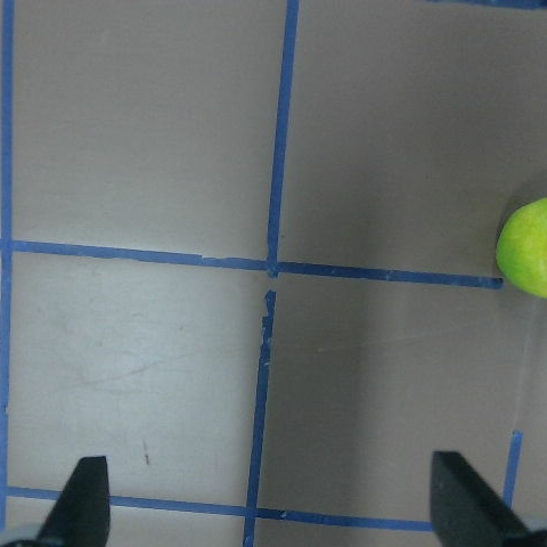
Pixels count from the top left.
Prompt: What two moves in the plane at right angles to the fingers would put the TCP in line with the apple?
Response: right: 23.3 cm, up: 5.7 cm

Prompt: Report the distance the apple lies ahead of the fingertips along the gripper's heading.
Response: 26.0 cm

